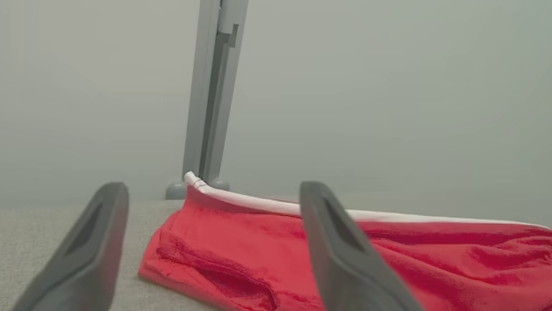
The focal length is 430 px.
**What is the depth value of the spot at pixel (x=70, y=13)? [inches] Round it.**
21

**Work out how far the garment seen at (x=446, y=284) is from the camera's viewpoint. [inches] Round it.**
11

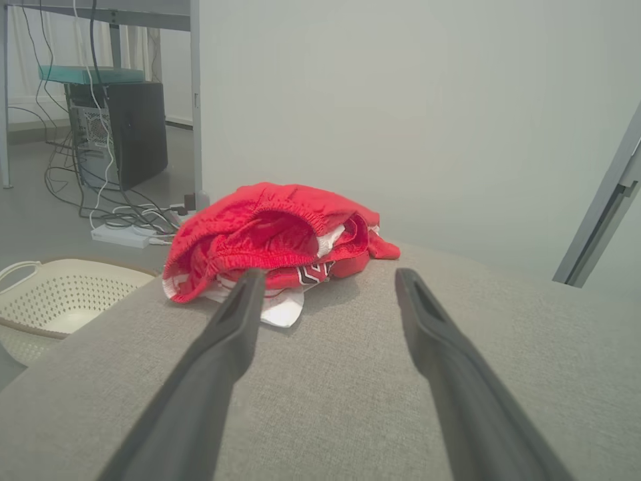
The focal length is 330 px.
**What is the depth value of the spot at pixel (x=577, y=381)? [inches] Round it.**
11

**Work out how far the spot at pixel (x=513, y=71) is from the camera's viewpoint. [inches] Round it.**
25

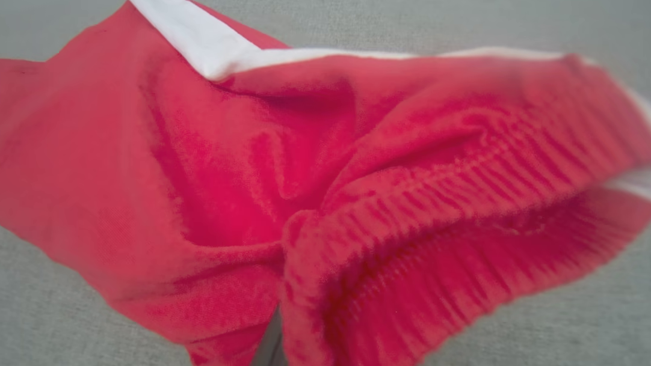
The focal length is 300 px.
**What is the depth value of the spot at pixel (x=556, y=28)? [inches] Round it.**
6

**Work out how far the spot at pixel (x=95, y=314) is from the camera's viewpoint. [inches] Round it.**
5

